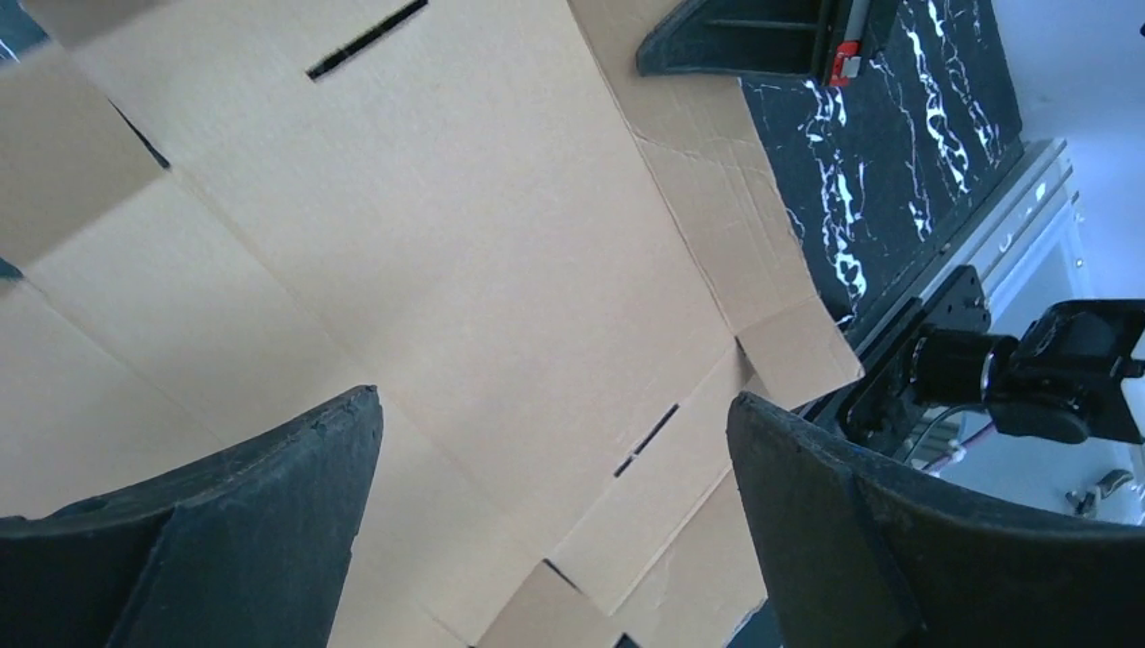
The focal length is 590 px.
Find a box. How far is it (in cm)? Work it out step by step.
Location: (466, 223)
Endpoints: (65, 323), (832, 323)
Apparent span = 832 - 65 = 767 px
True span: about 39.0 cm
Distance = focal length * true span / apparent span = 590 * 39.0 / 767 = 30.0 cm
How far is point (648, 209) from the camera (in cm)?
34.1
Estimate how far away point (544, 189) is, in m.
0.308
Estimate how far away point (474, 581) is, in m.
0.308
